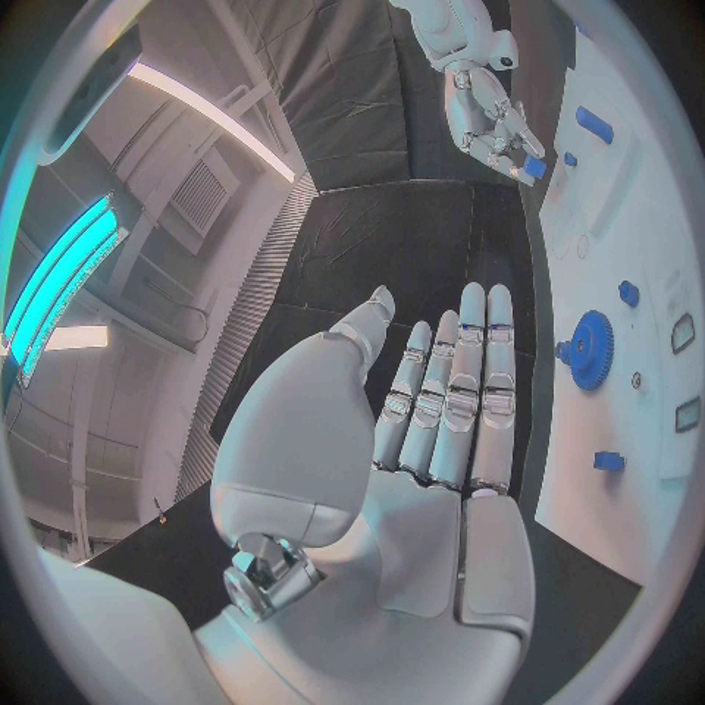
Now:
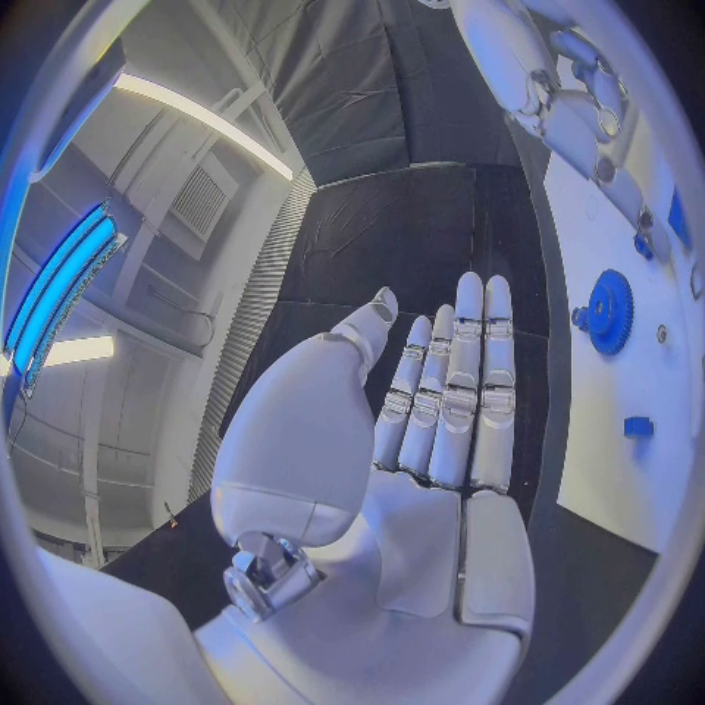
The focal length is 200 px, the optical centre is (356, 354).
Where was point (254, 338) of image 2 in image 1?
[248, 338]
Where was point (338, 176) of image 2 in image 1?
[339, 184]
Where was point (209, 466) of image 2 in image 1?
[198, 463]
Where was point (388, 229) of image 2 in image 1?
[386, 241]
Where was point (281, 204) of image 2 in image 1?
[281, 206]
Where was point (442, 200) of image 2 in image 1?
[441, 215]
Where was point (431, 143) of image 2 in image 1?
[432, 158]
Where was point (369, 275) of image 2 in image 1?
[366, 283]
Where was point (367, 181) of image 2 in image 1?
[368, 190]
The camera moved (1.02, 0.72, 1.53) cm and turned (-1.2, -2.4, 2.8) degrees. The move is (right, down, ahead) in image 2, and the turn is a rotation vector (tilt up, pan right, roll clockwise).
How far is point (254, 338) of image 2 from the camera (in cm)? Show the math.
Match in image 1: (248, 338)
Lens distortion: too large to triangulate
Depth ≈ 116.4 cm
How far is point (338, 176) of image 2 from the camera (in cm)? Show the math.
Match in image 1: (339, 184)
Lens distortion: too large to triangulate
Depth ≈ 120.2 cm
